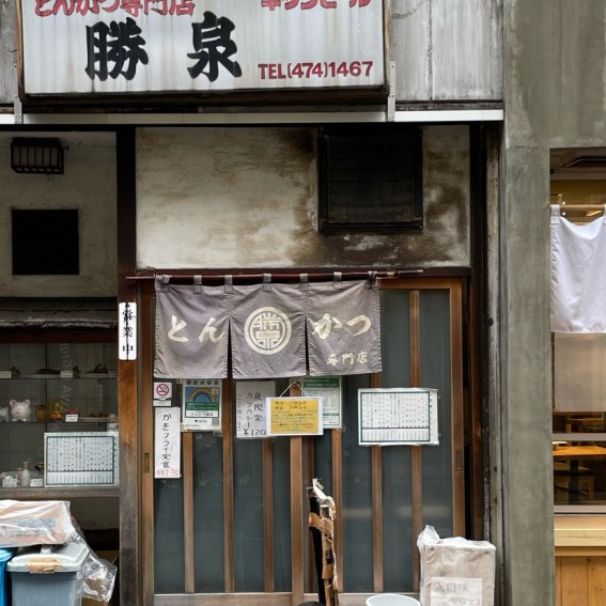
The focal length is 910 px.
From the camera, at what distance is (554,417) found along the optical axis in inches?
340

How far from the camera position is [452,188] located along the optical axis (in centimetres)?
832

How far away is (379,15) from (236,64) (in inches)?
47.8

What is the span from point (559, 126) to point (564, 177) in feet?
2.84

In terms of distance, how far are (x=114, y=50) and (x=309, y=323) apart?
276cm

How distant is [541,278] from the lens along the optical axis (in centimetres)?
788

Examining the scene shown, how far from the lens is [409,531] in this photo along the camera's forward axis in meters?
8.12

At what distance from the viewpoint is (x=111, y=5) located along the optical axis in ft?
24.4

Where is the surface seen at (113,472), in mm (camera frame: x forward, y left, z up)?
(8554, 1819, -1634)

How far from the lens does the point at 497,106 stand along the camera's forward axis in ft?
26.2

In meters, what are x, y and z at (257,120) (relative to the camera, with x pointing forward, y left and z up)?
(7.79, 0.40, 1.53)

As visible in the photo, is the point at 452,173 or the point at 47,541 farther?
the point at 452,173

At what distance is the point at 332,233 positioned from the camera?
8.14m

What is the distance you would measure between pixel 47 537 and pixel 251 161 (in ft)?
12.0

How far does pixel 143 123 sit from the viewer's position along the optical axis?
25.6 feet

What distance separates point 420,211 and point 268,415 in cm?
224

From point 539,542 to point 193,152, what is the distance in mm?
4445

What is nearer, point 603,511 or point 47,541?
point 47,541

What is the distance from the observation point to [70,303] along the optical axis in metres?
9.06

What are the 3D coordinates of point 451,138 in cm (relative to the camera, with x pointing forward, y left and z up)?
(836, -131, 145)
